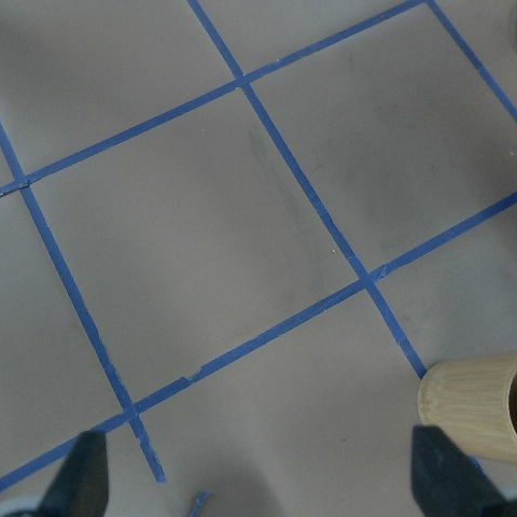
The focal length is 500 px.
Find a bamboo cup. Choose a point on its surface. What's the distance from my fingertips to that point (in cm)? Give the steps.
Where the fingertips would meet: pixel (256, 442), depth ~ 16.0 cm
Bamboo cup: pixel (498, 403), depth ~ 32.6 cm
Forward = object depth - fingertip depth = 32.6 - 16.0 = 16.6 cm
Right of the fingertips ~ 17.0 cm
Down from the fingertips ~ 3.7 cm
Total distance = sqrt(forward**2 + right**2 + down**2) = sqrt(16.6**2 + 17.0**2 + 3.7**2) = 24.0 cm
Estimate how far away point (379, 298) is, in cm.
46.5
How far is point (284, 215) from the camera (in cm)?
48.1
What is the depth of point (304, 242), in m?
0.475
